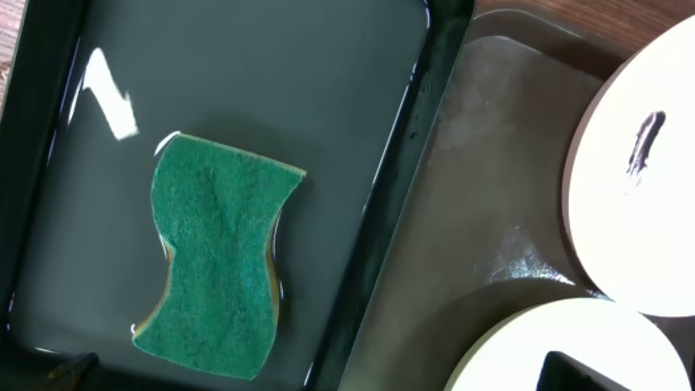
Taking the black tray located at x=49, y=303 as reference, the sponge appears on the right side in the photo.
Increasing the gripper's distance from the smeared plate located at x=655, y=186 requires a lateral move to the left.
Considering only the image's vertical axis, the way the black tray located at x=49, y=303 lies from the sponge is down.
